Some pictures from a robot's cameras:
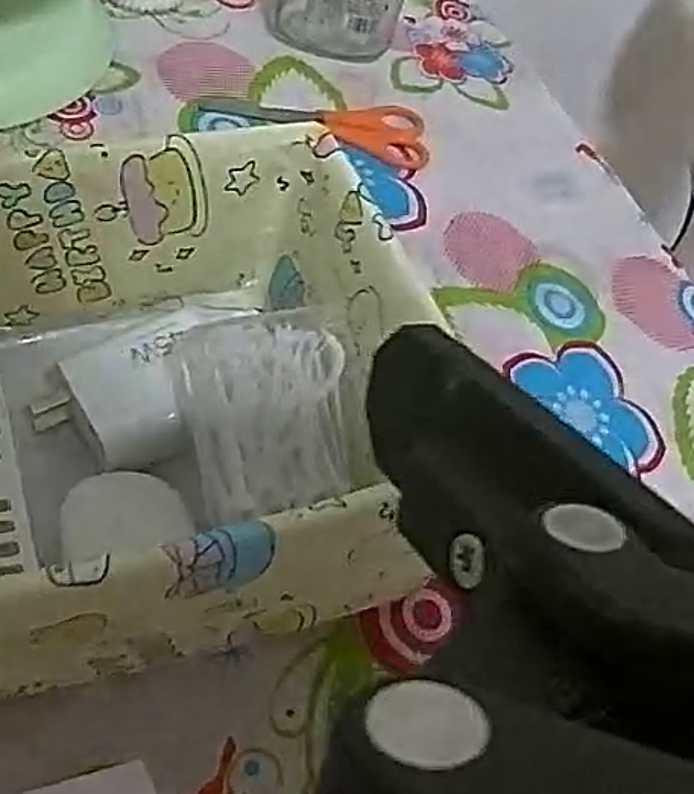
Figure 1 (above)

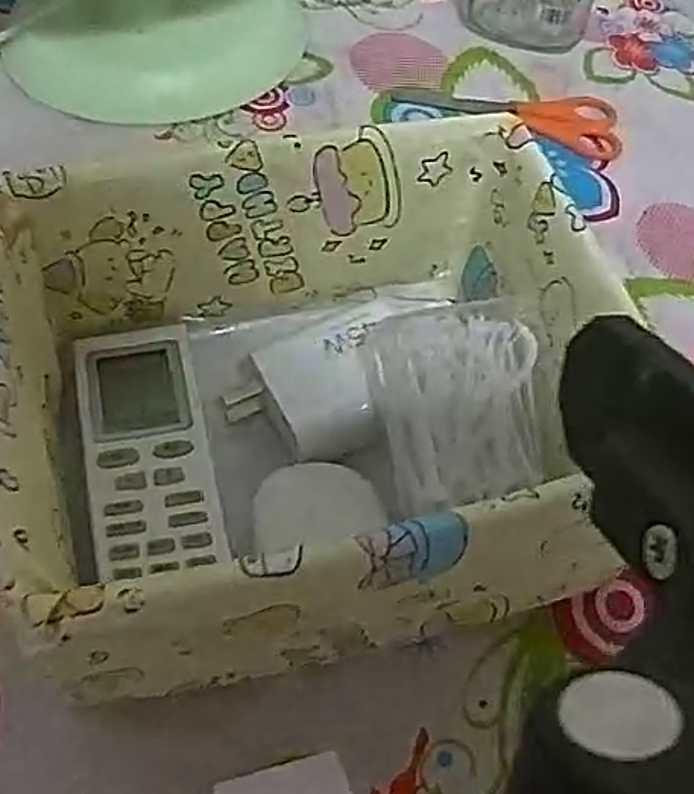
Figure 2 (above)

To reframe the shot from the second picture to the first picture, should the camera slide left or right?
right

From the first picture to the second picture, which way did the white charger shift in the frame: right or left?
right

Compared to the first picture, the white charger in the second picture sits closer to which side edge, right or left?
right

